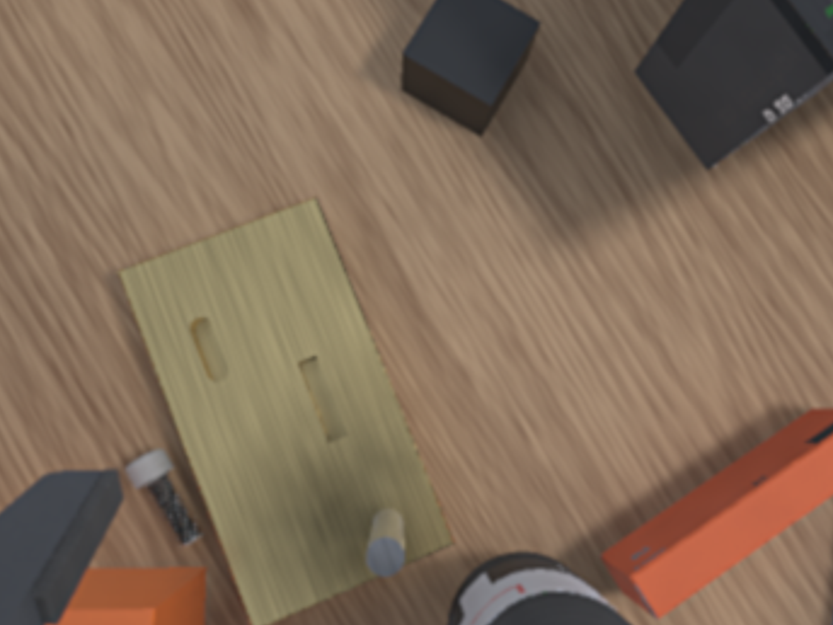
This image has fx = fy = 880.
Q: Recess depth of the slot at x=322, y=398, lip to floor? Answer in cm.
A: 0.9
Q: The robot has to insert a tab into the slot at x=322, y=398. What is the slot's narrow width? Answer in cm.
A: 0.6
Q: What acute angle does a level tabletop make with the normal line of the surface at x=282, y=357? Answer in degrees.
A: 90
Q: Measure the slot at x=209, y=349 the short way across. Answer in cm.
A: 0.7
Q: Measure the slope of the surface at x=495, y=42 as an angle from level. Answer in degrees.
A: 0
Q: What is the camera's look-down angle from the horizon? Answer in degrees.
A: 83
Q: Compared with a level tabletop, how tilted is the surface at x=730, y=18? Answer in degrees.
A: 90
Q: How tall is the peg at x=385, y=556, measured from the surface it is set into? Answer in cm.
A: 6.2
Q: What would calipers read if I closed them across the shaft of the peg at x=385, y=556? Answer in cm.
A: 0.9
